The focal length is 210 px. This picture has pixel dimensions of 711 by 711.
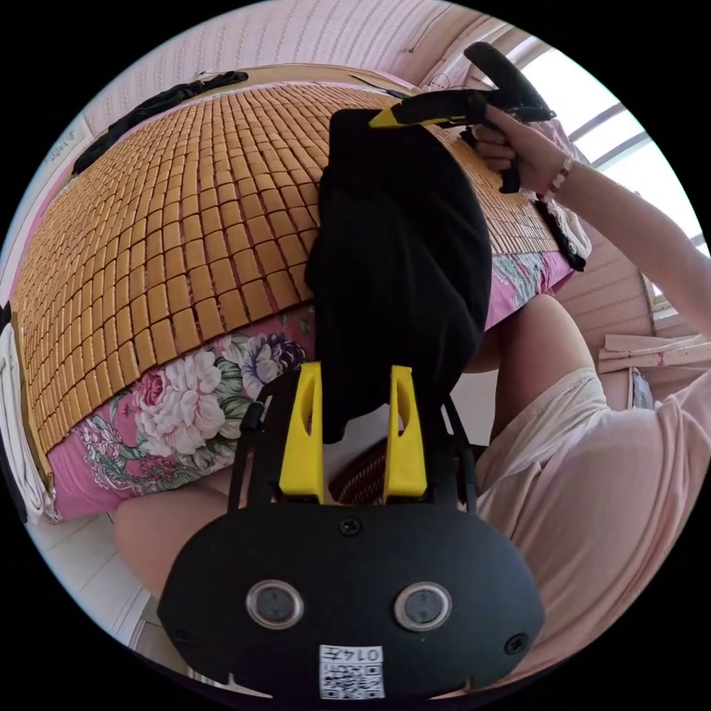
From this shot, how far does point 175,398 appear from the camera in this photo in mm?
125

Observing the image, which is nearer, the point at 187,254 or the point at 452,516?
the point at 452,516

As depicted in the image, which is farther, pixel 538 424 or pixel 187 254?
pixel 538 424

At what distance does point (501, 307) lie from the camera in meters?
0.27

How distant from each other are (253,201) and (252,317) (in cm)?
13.6

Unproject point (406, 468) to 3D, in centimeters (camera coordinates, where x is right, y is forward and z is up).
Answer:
(1.6, 6.6, -3.7)

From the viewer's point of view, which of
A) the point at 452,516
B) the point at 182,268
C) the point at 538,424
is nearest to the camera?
the point at 452,516

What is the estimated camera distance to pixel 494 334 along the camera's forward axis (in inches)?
14.85

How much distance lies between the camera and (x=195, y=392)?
0.432 ft

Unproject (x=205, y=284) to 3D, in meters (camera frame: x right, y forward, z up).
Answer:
(-0.130, 0.140, 0.067)

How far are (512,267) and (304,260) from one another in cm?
33.6

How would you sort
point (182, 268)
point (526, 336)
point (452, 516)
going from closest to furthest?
1. point (452, 516)
2. point (182, 268)
3. point (526, 336)

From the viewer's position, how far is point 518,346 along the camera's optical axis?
0.969 ft

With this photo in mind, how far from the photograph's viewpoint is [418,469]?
0.216 ft

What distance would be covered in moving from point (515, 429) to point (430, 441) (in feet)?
0.72

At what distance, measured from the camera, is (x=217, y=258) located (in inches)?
5.74

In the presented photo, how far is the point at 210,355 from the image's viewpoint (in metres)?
0.14

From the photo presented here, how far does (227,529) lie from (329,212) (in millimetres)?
223

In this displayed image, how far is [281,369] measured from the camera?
0.512 feet

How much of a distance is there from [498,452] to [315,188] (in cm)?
38.7

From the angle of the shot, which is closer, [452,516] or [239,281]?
[452,516]

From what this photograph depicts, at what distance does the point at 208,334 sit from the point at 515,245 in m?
0.49

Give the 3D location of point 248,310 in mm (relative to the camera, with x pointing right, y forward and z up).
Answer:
(-89, 150, 42)
